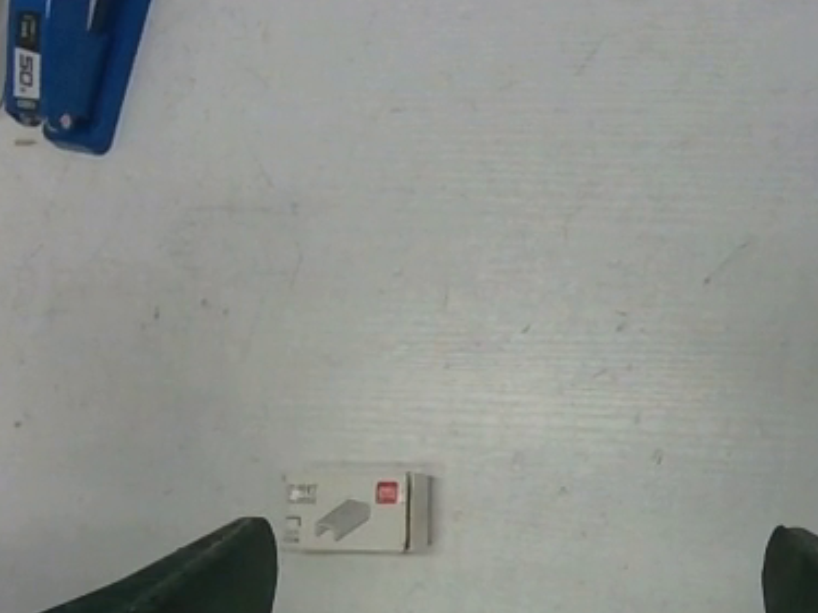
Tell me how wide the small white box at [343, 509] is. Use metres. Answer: 0.031 metres
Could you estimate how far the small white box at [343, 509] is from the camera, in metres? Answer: 0.325 metres
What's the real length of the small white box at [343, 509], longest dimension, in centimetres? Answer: 5.5 centimetres
